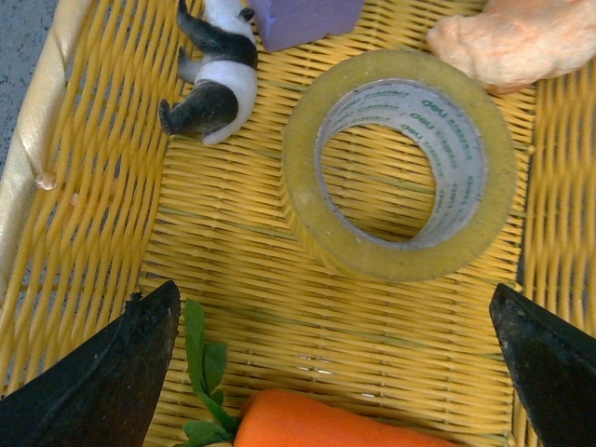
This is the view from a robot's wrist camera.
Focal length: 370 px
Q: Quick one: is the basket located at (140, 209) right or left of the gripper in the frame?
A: Left.
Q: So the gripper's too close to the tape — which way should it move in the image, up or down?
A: Down.
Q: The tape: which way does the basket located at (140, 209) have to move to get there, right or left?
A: Right.
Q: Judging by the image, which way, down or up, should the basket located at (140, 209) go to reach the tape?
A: Up.
